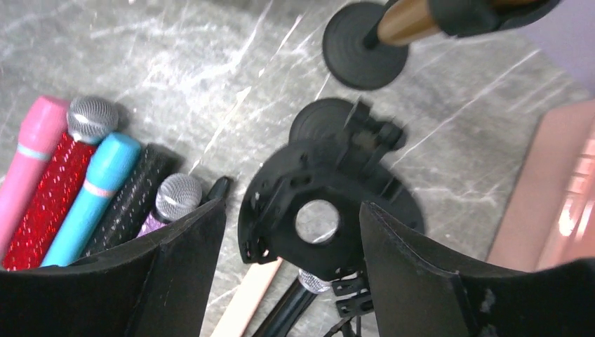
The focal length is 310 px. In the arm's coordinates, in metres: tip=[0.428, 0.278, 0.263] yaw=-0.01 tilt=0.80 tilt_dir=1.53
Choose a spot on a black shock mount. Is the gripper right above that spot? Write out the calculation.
Black shock mount: pixel (281, 196)
Spot straight below the gripper: (292, 195)
Offset right in the picture ≈ -0.007 m
Offset up in the picture ≈ -0.001 m
Picture right, in the arm's axes = (cos(yaw), sin(yaw)) = (cos(-0.01), sin(-0.01)) = (1.000, -0.010)
Picture up, in the arm's axes = (-sin(yaw), cos(yaw)) = (0.010, 1.000)
Move = offset right · picture right + offset up · picture up = -0.007 · (1.000, -0.010) + (-0.001) · (0.010, 1.000) = (-0.007, -0.001) m
New position = tip + move = (0.428, 0.278) + (-0.007, -0.001) = (0.421, 0.277) m
Distance to move = √((-0.007)² + (-0.001)²) = 0.007 m
Lined up (within 0.02 m)? 0.007 < 0.02, so yes
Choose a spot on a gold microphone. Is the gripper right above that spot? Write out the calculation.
Gold microphone: pixel (403, 21)
Spot straight below the gripper: (292, 195)
Offset right in the picture ≈ 0.074 m
Offset up in the picture ≈ 0.110 m
Picture right, in the arm's axes = (cos(yaw), sin(yaw)) = (cos(-0.01), sin(-0.01)) = (1.000, -0.010)
Picture up, in the arm's axes = (-sin(yaw), cos(yaw)) = (0.010, 1.000)
Move = offset right · picture right + offset up · picture up = 0.074 · (1.000, -0.010) + 0.110 · (0.010, 1.000) = (0.075, 0.109) m
New position = tip + move = (0.428, 0.278) + (0.075, 0.109) = (0.503, 0.387) m
Distance to move = √(0.075² + 0.109²) = 0.132 m
Lined up (within 0.02 m)? 0.132 ≥ 0.02, so no
